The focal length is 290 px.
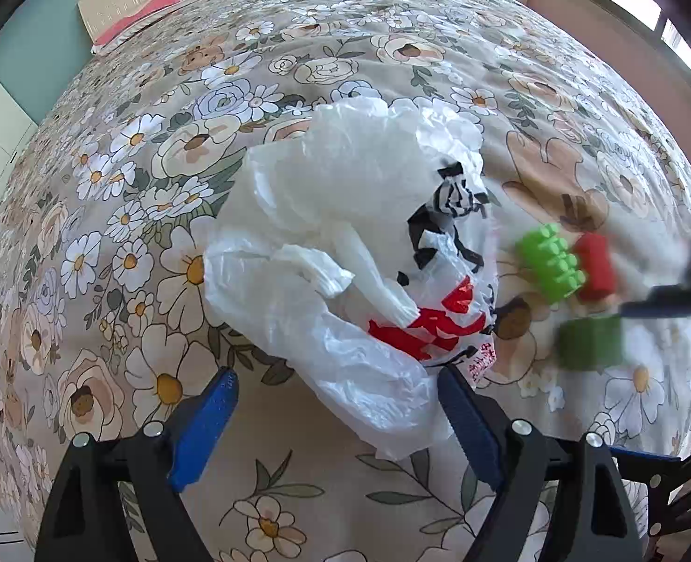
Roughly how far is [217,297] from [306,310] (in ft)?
0.126

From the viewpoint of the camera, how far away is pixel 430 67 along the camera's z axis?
0.225m

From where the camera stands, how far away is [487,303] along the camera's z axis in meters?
0.097

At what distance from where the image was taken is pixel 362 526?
10.4 cm

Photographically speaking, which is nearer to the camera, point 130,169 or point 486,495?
point 486,495

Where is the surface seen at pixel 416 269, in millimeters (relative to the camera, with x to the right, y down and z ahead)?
(23, -4, 93)

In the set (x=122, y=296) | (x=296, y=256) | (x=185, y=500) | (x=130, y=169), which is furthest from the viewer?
(x=130, y=169)

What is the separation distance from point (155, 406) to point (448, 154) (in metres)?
0.205

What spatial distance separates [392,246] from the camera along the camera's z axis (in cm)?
9.5

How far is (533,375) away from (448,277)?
9.3 centimetres

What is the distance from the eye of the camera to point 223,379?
0.325ft

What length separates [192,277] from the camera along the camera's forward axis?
162mm

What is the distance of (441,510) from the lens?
0.334ft

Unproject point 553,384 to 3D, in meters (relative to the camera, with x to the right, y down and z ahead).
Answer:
(0.118, 0.057, 0.122)

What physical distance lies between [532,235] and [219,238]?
16.0 cm

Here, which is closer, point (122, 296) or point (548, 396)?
point (548, 396)

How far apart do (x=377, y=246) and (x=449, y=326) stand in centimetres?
3.8

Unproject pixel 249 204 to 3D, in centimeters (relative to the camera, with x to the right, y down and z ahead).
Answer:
(-3.8, -3.1, 10.8)

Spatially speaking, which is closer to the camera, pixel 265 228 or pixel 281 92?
pixel 265 228

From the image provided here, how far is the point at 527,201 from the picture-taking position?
0.544ft

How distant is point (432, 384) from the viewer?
0.326 feet

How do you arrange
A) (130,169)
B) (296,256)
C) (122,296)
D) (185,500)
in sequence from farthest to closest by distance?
(130,169)
(122,296)
(185,500)
(296,256)

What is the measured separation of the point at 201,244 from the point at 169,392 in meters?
0.096
